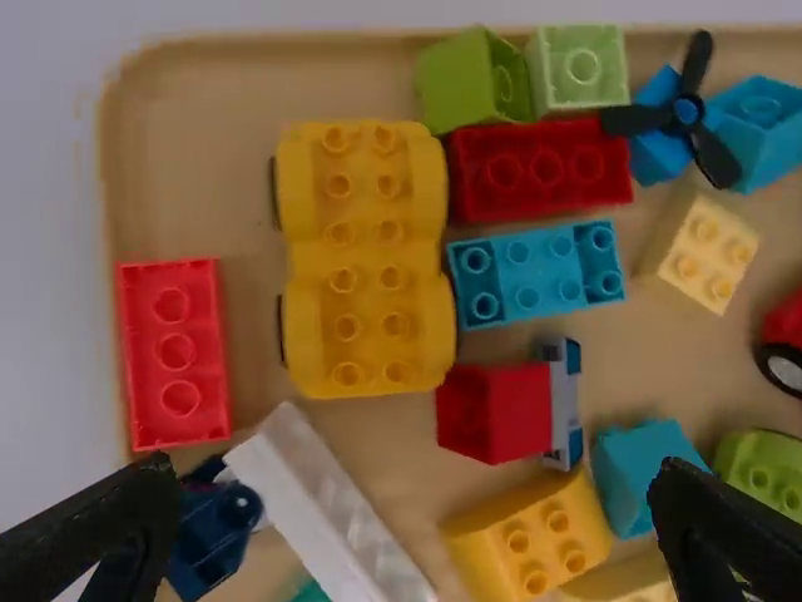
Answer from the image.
Which way, up or down in the wrist camera picture, should the jaws move so they point straight at the tray near <187, 126>?
Answer:
up
If I want the fingers aimed exactly at the long red brick near <541, 169>, how do I shift them without going forward? I need it in inches. Roughly is fine.
Answer:
right by 2, then up by 2
how much further forward from fingertips to the long red brick near <541, 169>
I need it in inches. Roughly is fine. Leave out the unit.
Answer:
5
Does the tray near <187, 126> sit on the left-hand side of the gripper in this picture? (Y/N)
Answer:
Y
